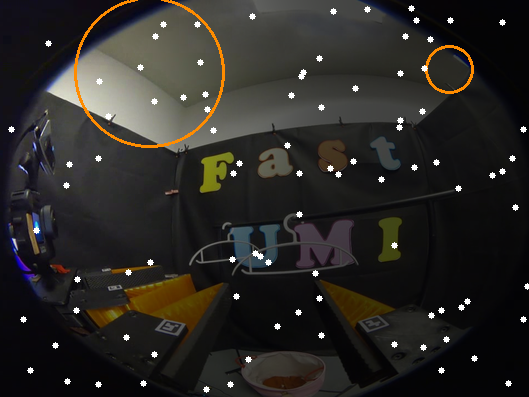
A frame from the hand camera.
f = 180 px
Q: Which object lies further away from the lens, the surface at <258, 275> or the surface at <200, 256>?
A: The surface at <200, 256>
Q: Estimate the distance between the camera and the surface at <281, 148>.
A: Approximately 102.2 cm
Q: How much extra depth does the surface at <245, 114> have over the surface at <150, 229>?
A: Approximately 44.2 cm
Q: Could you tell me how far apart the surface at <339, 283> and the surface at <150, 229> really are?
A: Approximately 109.5 cm
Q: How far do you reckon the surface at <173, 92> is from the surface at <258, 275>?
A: Approximately 222.0 cm
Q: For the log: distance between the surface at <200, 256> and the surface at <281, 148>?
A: Approximately 87.9 cm
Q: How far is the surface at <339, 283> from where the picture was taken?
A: Approximately 71.4 cm
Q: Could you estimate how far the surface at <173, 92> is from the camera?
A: Approximately 146.6 cm
